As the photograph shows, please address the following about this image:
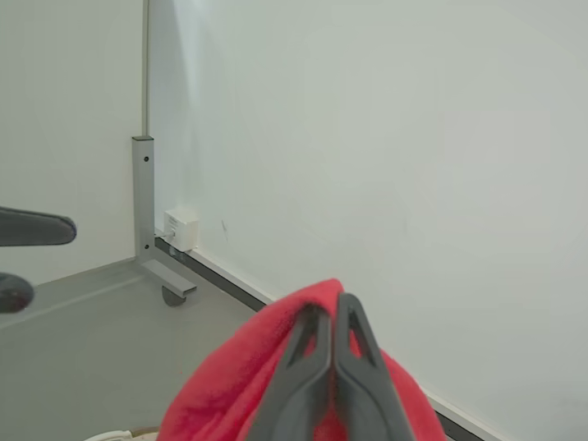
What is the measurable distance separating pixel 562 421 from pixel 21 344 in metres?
1.030

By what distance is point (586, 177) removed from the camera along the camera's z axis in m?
0.524

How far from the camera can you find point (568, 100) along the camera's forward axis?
52.8 cm

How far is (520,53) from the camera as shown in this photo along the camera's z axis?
55.9cm

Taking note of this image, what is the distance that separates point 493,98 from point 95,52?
2.289ft

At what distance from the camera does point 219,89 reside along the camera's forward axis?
3.142 ft

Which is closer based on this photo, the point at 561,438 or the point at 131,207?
the point at 561,438

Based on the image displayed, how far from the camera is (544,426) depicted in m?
0.610

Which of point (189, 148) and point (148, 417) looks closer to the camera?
point (148, 417)

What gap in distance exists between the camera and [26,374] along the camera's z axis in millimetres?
756

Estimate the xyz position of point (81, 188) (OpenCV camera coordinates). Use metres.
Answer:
(-0.429, -0.062, 0.878)

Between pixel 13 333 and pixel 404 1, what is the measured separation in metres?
0.960

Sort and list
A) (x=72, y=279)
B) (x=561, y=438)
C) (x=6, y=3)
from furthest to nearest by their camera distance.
(x=72, y=279) > (x=6, y=3) > (x=561, y=438)

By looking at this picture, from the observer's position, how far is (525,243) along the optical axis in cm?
59.0

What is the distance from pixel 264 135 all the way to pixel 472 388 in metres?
0.661

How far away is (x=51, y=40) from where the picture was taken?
2.477ft

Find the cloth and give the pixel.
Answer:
[200,438]

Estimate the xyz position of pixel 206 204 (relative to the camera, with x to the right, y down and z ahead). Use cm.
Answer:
(-22.2, -3.9, 107.5)
